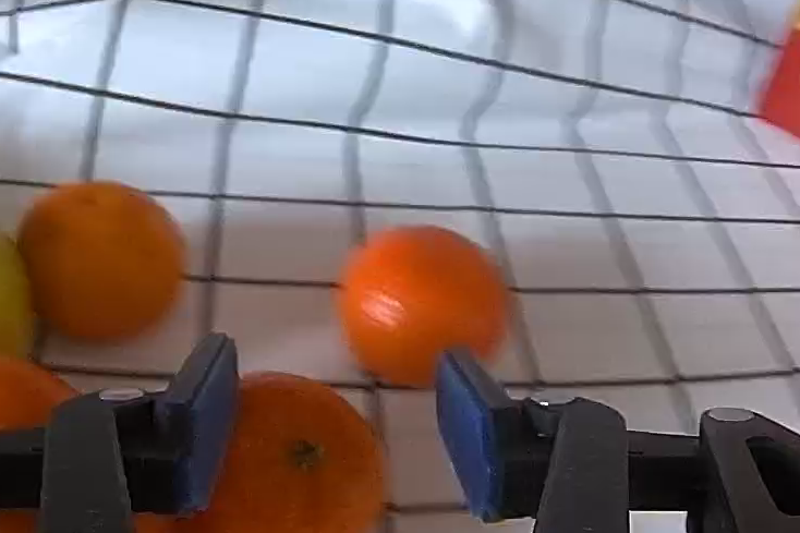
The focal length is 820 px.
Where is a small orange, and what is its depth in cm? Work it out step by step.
Location: (102, 251)
Opposite edges: (84, 182), (125, 337)
Apparent size = √((125 − 84)² + (337 − 182)²) = 160 px
Physical size ≈ 4.4 cm
Distance = focal length × physical size / apparent size = 820 × 4.4 / 160 = 22.6 cm
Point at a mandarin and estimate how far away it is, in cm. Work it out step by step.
Location: (417, 294)
Opposite edges: (346, 338), (494, 264)
Apparent size = √((494 − 346)² + (338 − 264)²) = 165 px
Physical size ≈ 4.5 cm
Distance = focal length × physical size / apparent size = 820 × 4.5 / 165 = 22.4 cm
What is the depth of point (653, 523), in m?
0.18
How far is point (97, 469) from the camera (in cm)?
8.0
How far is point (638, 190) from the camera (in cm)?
30.7
